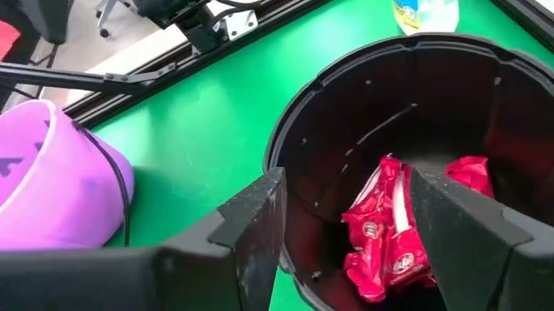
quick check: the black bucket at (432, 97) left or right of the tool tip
right
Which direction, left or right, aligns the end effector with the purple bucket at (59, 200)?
left
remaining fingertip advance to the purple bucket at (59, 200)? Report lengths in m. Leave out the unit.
0.180
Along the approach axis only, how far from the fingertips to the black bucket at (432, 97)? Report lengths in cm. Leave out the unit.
14.7
